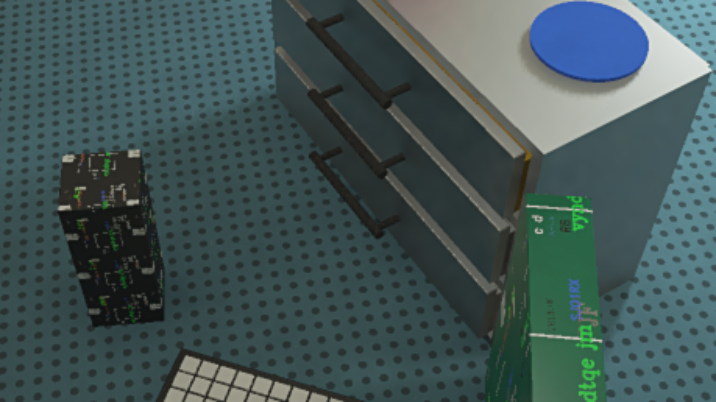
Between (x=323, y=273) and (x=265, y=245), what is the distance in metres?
0.074

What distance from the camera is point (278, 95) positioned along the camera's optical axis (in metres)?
1.272

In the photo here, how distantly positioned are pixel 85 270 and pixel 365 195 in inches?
12.80

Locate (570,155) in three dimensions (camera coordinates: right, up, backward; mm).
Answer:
(173, 38, -863)

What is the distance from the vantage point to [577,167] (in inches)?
34.89

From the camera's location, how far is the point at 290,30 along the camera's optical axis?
1151 mm

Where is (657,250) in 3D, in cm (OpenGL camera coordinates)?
(32.6, -5.3, -116.1)

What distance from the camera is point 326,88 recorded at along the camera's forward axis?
1132mm

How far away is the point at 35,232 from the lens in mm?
1156

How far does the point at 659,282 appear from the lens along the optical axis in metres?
1.134

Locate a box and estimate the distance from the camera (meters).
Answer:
(113, 236), 0.968 meters

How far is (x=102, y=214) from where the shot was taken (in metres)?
0.942

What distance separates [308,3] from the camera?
1.081 metres
